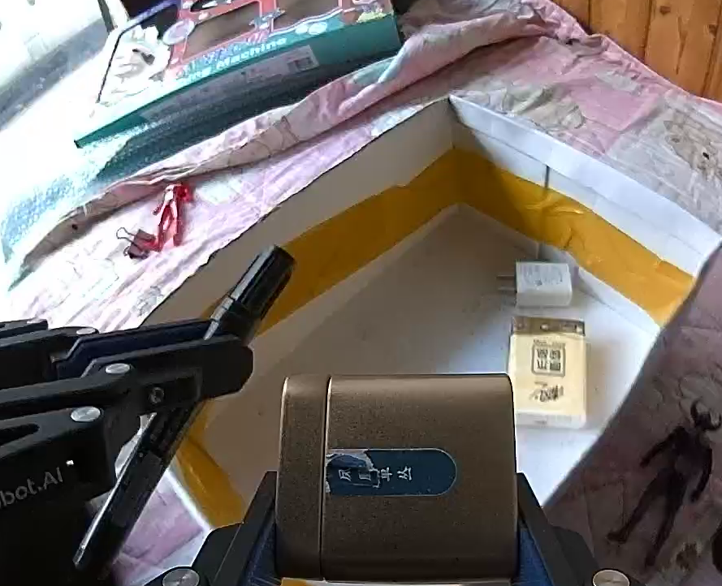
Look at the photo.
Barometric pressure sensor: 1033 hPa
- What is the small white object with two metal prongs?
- A plug-in charger
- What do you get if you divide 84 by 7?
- Dividing 84 by 7 gives 12.
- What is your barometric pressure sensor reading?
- My barometric pressure sensor reads 1033 hPa.
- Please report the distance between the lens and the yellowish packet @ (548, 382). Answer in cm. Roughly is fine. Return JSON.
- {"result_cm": 30}
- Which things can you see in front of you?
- A tin, marker, charger, pale yellow packet, white box, two small figures, binder clip, toy package and patterned bedding
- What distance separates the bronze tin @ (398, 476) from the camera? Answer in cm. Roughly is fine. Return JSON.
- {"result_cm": 10}
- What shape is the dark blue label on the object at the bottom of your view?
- A rounded-end strip
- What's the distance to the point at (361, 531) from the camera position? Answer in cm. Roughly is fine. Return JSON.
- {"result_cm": 9}
